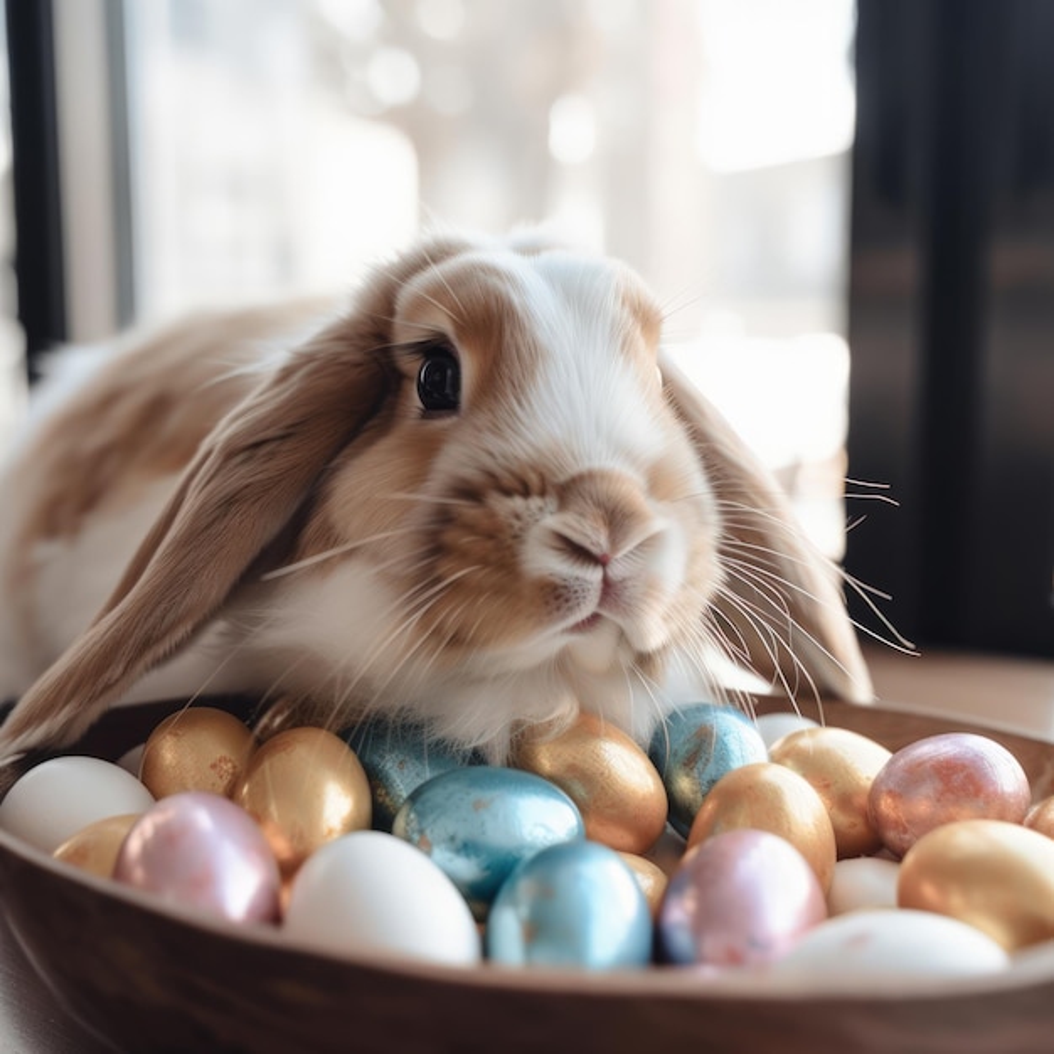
Q1. Can you tell how far the blue egg at pixel (x=485, y=825) is from the camera (centimeters)?
A1. The blue egg at pixel (x=485, y=825) sits about 49.1 centimeters away.

Q2. To pick up the blue egg at pixel (x=485, y=825), how wide is it across (centimeters)?
A2. The blue egg at pixel (x=485, y=825): about 4.0 centimeters.

Q3. Determine the length of the white egg at pixel (x=888, y=952). Answer in centimeters.
A3. 5.0 centimeters, roughly.

Q4. Let me know the depth of the white egg at pixel (x=888, y=952). Answer in centimeters.
A4. Roughly 41.3 centimeters from the viewpoint.

Q5. Please estimate how far the gold egg at pixel (x=601, y=780) lies from the blue egg at pixel (x=485, y=825). Answer in centimeters.
A5. I get 6.0 centimeters.

